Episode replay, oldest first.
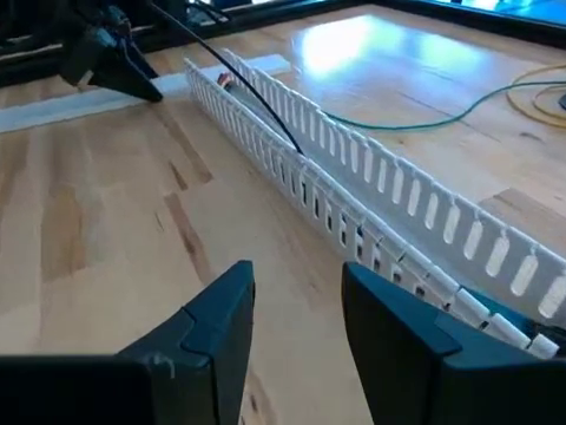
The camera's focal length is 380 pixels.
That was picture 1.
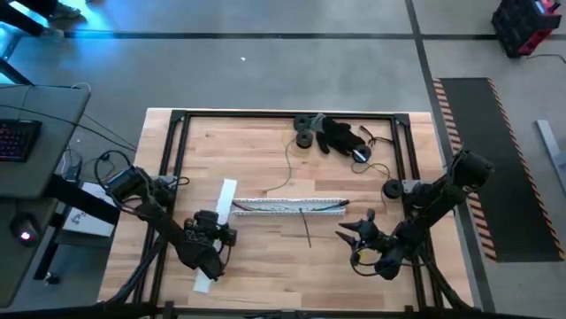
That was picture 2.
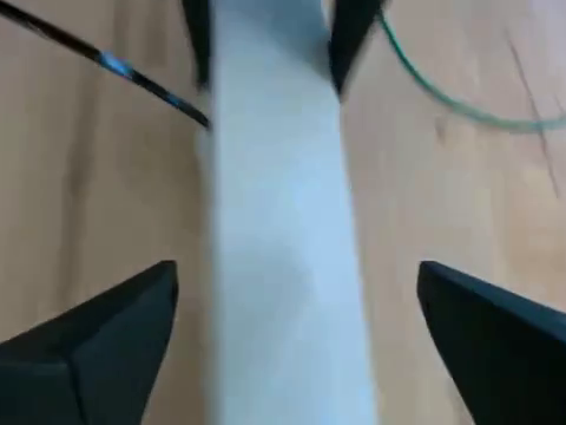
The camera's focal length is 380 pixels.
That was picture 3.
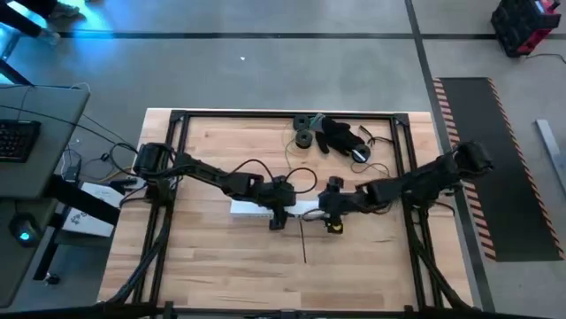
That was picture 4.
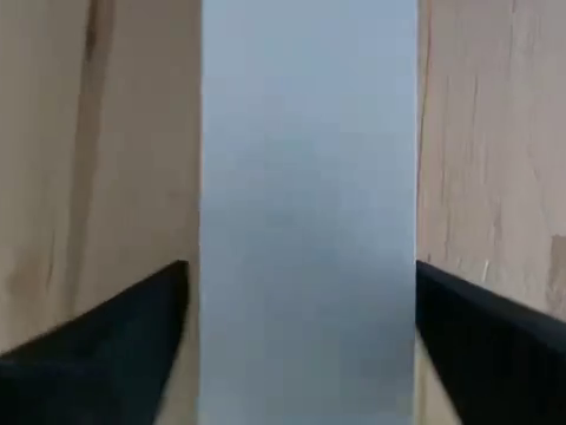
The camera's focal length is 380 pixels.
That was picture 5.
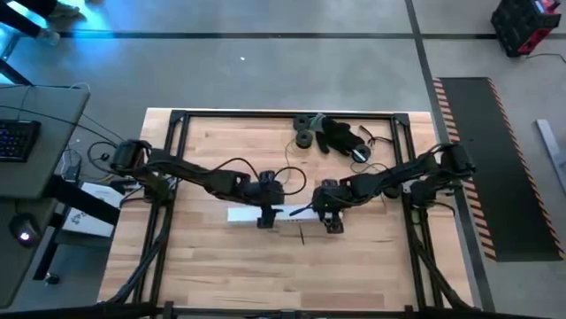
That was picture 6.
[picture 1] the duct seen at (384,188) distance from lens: 26 centimetres
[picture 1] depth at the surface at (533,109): 36 centimetres
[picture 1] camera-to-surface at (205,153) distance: 34 centimetres
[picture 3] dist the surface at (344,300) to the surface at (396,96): 15 centimetres
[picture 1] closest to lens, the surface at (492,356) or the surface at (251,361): The surface at (492,356)
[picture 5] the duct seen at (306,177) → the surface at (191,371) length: 8 centimetres
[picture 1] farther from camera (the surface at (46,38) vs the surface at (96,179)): The surface at (46,38)
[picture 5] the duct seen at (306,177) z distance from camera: 9 centimetres
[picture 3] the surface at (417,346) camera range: 18 centimetres
